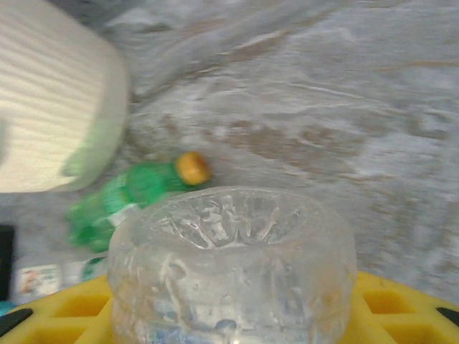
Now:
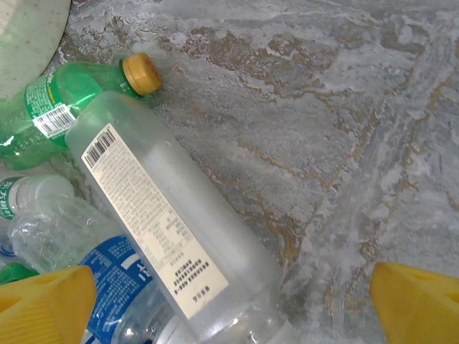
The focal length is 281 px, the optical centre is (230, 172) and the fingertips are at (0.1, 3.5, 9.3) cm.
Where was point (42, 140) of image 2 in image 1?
[113, 230]
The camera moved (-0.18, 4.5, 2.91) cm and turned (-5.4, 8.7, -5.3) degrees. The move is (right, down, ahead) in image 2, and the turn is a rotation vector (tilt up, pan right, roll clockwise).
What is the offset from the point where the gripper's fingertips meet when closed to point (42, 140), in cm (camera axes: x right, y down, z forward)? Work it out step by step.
In image 1: (113, 230)
Lens distortion: small
Corrected for the turn = (113, 230) rotated by (5.4, -8.7, 5.3) degrees = (57, 193)
Disparity in y = 193 - 140 = 53 px
Pixels from centre = 193 - 172 = 21 px
Depth = (focal length * move down - pixels from centre * move ahead) / disparity = (281 * 4.5 - 21 * 2.91) / 53 = (1264.5 - 61.11) / 53 = 1203.39 / 53 = 22.7 cm
Right of the camera: about -15.4 cm
Down from the camera: about -2.6 cm
Offset = (right, down, depth) - fingertips = (-15.4, -2.6, 22.7) - (0.1, 3.5, 9.3) = (-15.5, -6.1, 13.4) cm
Between the fingers? no
